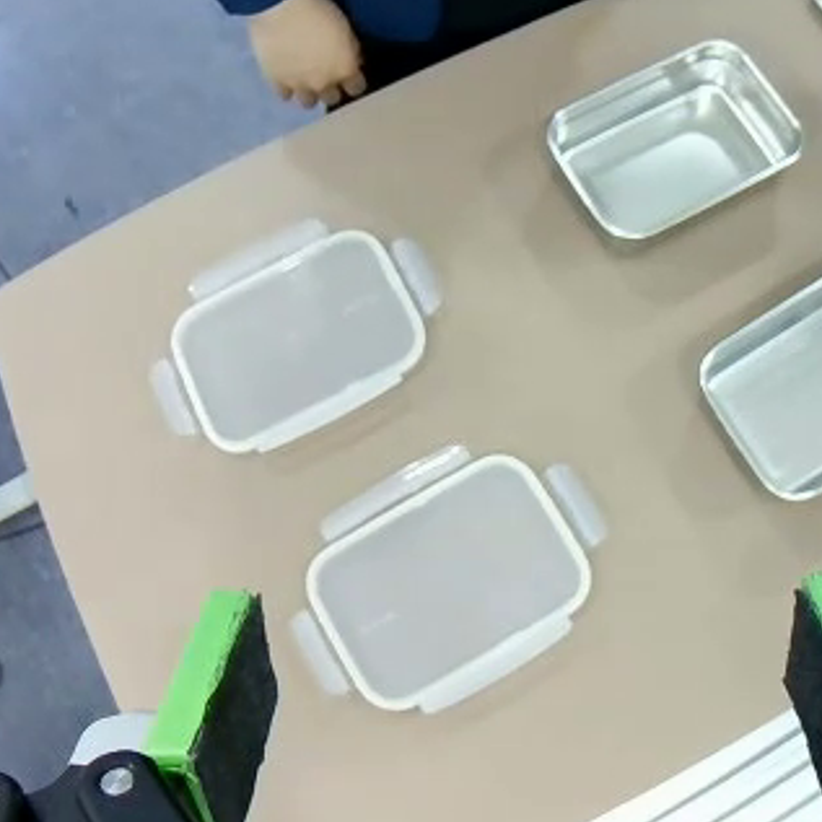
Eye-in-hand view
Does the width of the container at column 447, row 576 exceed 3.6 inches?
yes
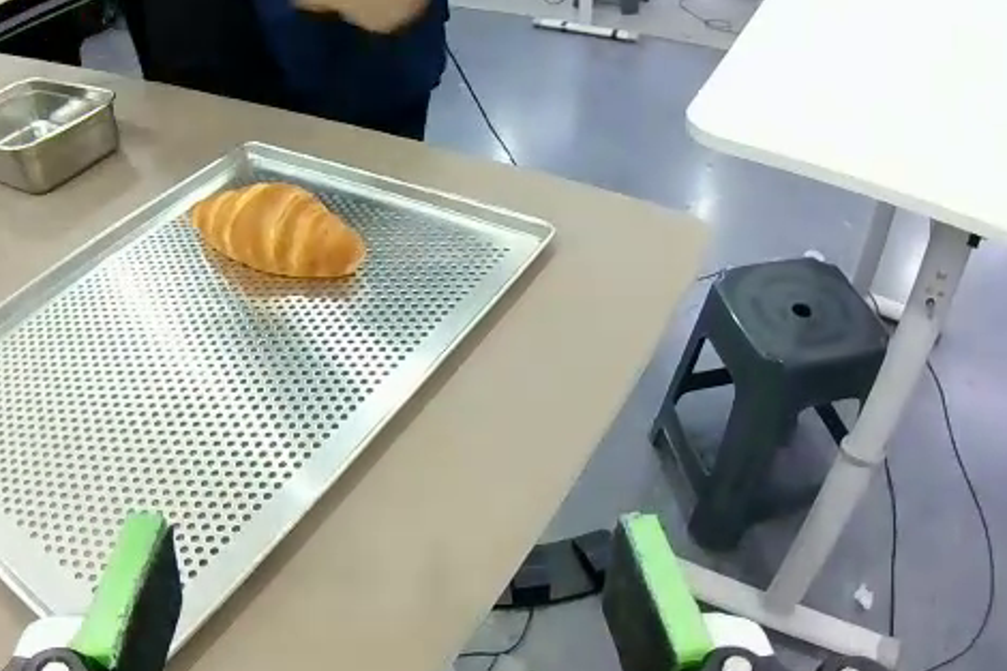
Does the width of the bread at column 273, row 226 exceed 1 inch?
yes
